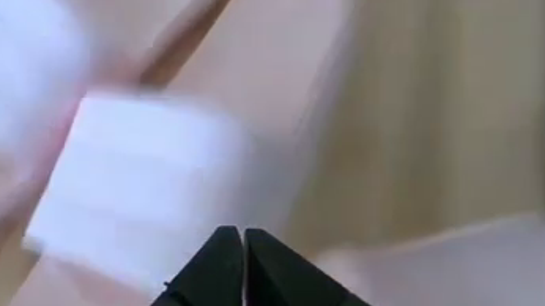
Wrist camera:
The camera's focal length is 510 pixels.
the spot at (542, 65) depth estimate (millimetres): 381
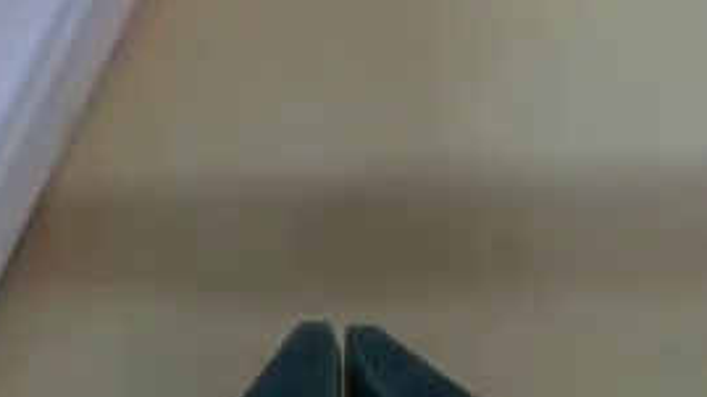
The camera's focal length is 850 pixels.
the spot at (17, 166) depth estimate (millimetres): 147
